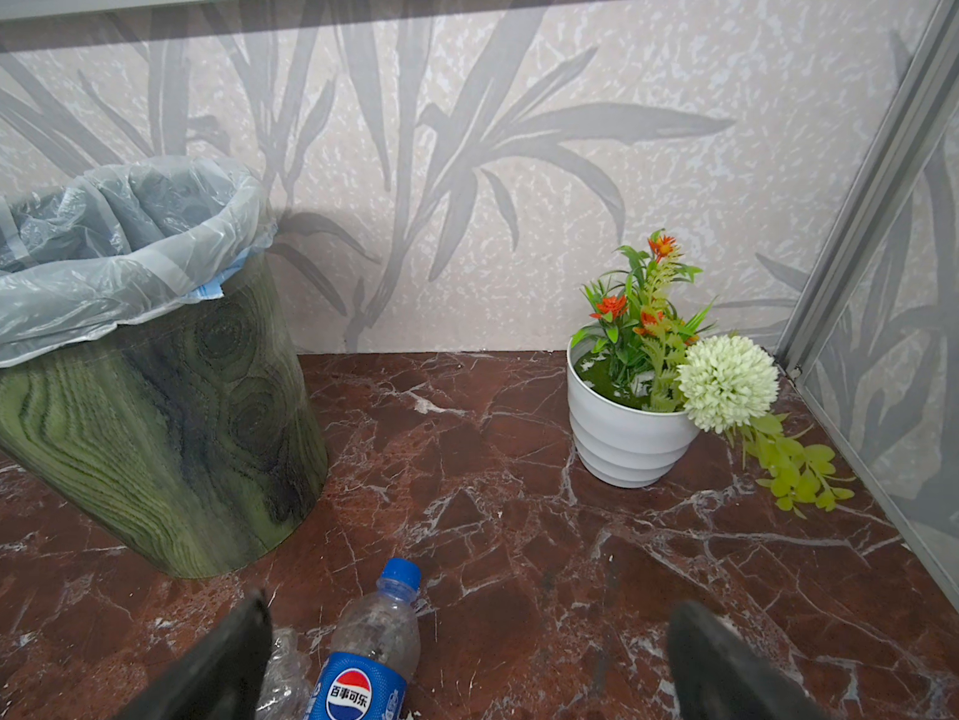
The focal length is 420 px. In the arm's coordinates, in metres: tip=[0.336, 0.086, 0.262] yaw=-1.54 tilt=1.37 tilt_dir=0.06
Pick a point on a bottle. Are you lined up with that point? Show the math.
Bottle: pixel (356, 702)
Spot straight below the gripper: below the image
Error right in the image ≈ -0.081 m
Error up in the image ≈ 0.043 m
Image right, in the arm's axes = (cos(yaw), sin(yaw)) = (cos(-1.54), sin(-1.54)) = (0.031, -1.000)
Image up, in the arm's axes = (-sin(yaw), cos(yaw)) = (1.000, 0.031)
Move = error right × image right + error up × image up = -0.081 × (0.031, -1.000) + 0.043 × (1.000, 0.031) = (0.040, 0.082) m
Target = tip + move = (0.336, 0.086) + (0.040, 0.082) = (0.376, 0.168) m
Length of the move = √(0.040² + 0.082²) = 0.091 m
Lined up (within 0.02 m)? 0.091 ≥ 0.02, so no
